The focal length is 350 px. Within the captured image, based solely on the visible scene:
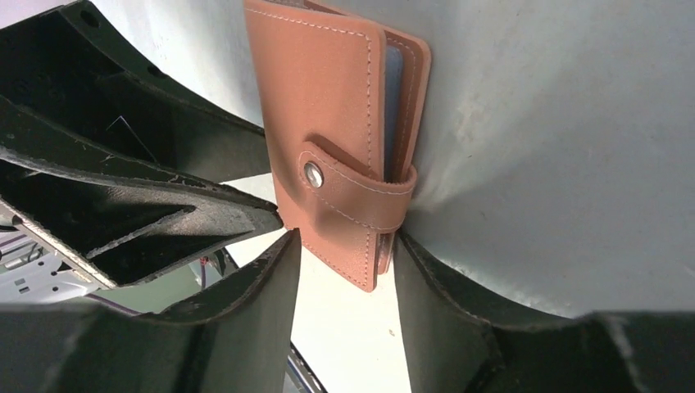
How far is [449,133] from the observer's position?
0.345 feet

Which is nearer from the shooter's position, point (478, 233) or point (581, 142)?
point (581, 142)

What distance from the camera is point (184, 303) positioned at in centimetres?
7.4

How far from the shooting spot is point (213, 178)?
198 millimetres

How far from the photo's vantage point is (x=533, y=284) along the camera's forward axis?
10.7cm

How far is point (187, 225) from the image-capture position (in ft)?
0.50

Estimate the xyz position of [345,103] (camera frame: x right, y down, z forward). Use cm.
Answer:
(-0.2, -2.8, 10.5)

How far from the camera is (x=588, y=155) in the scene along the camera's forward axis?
7.9 centimetres

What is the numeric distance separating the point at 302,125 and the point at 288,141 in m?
0.01

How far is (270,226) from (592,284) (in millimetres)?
117

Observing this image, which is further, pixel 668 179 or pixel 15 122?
pixel 15 122

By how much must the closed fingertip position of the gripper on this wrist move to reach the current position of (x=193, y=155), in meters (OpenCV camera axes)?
(-0.082, -0.039, 0.038)

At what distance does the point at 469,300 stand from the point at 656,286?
0.143ft

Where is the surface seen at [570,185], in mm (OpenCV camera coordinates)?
(53, -3, 85)

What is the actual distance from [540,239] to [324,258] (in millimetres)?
91

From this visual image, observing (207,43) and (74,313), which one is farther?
(207,43)

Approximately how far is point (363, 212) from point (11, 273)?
1.559ft

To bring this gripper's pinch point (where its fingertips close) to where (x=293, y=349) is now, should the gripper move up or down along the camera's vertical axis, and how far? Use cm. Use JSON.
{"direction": "down", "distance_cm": 17.0}

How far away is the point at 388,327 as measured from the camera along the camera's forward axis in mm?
200

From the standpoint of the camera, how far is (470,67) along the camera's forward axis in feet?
0.30

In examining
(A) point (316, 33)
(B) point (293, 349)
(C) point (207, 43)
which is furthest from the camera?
(B) point (293, 349)

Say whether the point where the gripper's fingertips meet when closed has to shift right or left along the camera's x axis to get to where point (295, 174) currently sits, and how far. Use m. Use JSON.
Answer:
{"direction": "left", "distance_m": 0.021}

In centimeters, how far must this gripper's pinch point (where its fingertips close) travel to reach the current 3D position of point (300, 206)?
2.4

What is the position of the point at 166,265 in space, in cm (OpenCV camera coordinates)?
(-8.4, 3.2, 16.0)

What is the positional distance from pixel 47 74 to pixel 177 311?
0.15 meters

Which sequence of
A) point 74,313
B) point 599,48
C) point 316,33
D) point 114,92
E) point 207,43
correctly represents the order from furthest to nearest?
point 207,43 → point 114,92 → point 316,33 → point 599,48 → point 74,313

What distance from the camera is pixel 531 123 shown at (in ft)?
0.28
